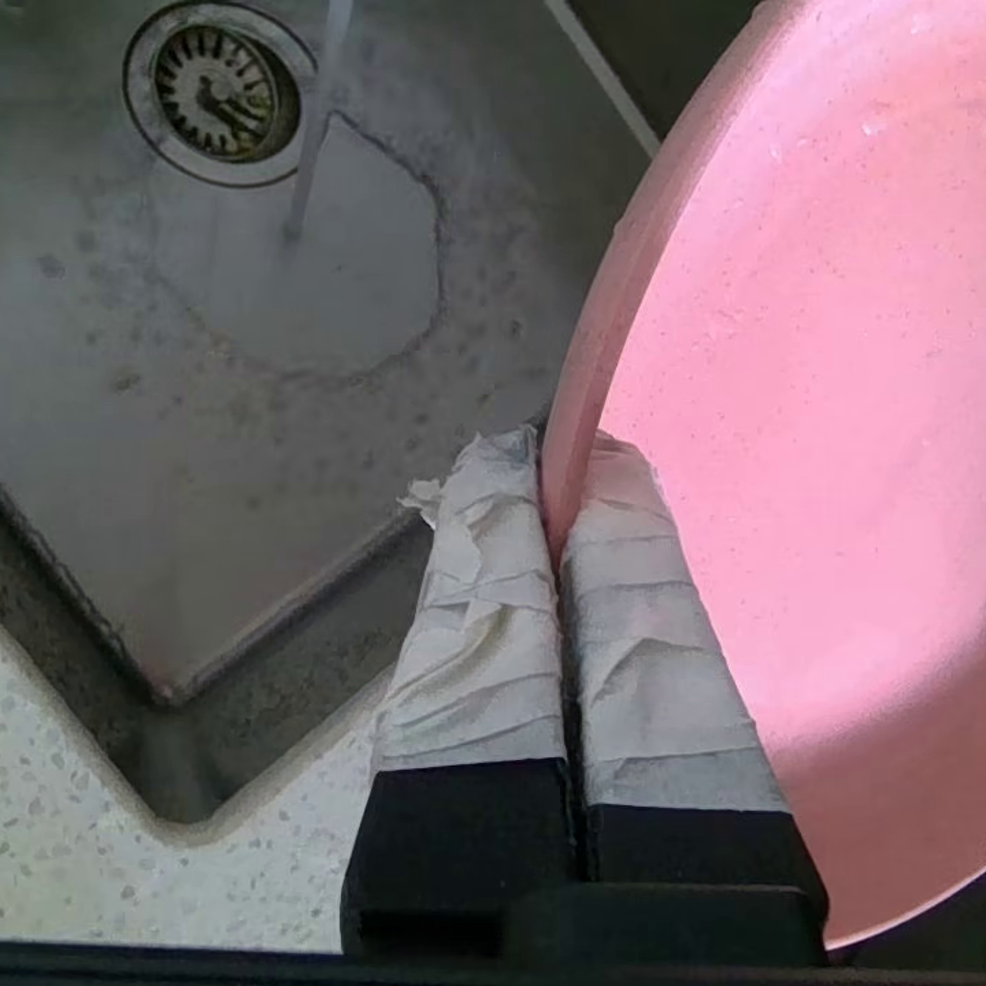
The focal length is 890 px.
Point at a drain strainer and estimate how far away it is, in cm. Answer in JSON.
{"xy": [215, 70], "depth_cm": 54.2}
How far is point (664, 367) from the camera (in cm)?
14.6
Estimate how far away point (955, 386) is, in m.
0.180
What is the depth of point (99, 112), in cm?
51.0
